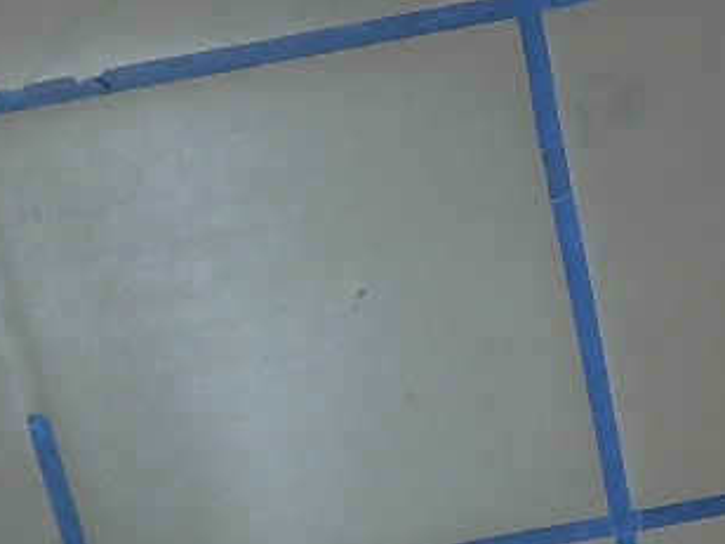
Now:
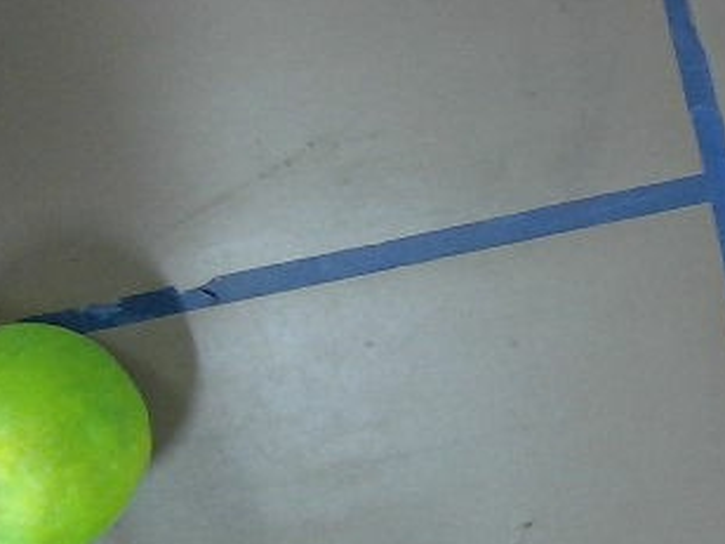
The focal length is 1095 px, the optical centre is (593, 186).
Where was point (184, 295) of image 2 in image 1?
[82, 84]
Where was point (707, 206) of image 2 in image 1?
[514, 21]
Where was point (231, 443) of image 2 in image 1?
[115, 216]
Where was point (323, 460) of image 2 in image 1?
[193, 232]
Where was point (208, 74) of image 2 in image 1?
out of view
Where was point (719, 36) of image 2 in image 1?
out of view
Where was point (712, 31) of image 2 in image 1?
out of view
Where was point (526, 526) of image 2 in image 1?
[362, 294]
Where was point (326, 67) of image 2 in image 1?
out of view
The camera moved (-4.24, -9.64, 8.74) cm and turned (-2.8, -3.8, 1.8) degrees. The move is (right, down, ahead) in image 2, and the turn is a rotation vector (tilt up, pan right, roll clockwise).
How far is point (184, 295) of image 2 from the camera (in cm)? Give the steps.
Same point in image 1: (82, 84)
Lens distortion: small
Without the rotation = (82, 84) rotated by (2.8, 3.8, -1.8) degrees = (162, 48)
Disparity in y = 48 - 295 = -247 px
Pixels from centre = 48 - 186 = -138 px
Depth = (focal length * move down - pixels from centre * move ahead) / disparity = (1095 * (-9.64) - (-138) * 8.74) / (-247) = (-10555.8 - (-1206.12)) / (-247) = -9349.68 / (-247) = 37.9 cm
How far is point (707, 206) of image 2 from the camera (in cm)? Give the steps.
Same point in image 1: (514, 21)
Lens distortion: small
Without the rotation = (514, 21) rotated by (2.8, 3.8, -1.8) degrees = (580, -32)
Disparity in y = -32 - 206 = -238 px
Pixels from centre = -32 - 186 = -218 px
Depth = (focal length * move down - pixels from centre * move ahead) / disparity = (1095 * (-9.64) - (-218) * 8.74) / (-238) = (-10555.8 - (-1905.32)) / (-238) = -8650.48 / (-238) = 36.3 cm
